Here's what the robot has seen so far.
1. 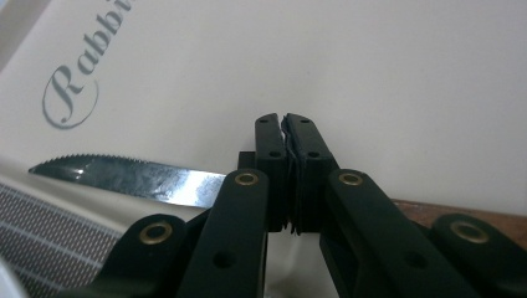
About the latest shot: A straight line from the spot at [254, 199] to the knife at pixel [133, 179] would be 6.7 cm long.
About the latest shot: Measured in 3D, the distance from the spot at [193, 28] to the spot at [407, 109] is 10.9 cm.
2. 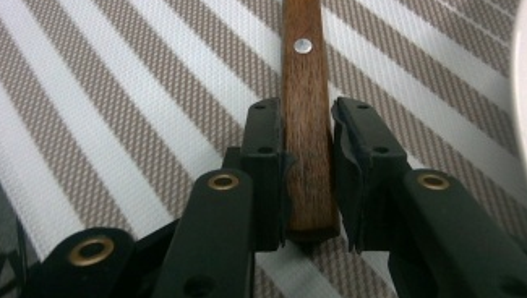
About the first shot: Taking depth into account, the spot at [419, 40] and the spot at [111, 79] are 14.8 cm apart.
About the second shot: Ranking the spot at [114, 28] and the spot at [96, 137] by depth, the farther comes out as the spot at [114, 28].
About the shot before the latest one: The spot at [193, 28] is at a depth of 13.7 cm.
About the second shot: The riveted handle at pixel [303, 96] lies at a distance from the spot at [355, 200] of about 3.6 cm.
